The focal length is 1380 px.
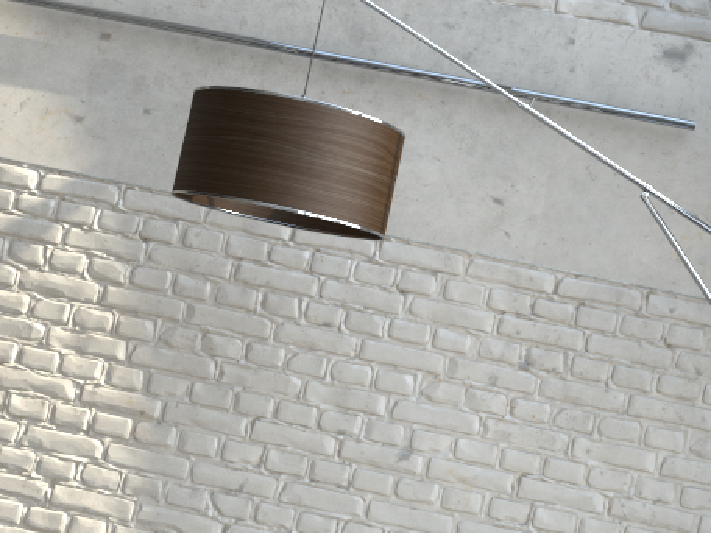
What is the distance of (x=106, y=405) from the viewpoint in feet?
14.0

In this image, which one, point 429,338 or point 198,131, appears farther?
point 429,338

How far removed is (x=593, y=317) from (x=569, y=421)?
32 centimetres

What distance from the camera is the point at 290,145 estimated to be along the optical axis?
129 inches

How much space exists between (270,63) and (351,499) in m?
1.37

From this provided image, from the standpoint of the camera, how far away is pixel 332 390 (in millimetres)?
4221

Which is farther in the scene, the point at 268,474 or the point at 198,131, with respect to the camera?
the point at 268,474

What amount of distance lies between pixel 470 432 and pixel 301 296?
656 millimetres

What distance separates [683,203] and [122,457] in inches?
73.8

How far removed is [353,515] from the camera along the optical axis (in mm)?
4192

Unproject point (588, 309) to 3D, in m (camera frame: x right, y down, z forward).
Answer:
(0.70, 0.13, 4.17)

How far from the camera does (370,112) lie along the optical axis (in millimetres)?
4262

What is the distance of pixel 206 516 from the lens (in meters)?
4.23

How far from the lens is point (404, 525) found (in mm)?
4172

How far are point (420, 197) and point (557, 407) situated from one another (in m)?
0.76

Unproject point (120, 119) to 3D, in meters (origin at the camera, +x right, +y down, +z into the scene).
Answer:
(-0.74, -0.46, 4.32)

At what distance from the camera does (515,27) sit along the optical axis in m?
4.25

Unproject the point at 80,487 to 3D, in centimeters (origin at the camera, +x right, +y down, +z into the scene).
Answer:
(-84, 67, 426)

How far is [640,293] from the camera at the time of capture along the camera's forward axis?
4169 mm

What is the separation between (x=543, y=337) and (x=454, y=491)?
0.53 metres

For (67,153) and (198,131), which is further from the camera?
(67,153)
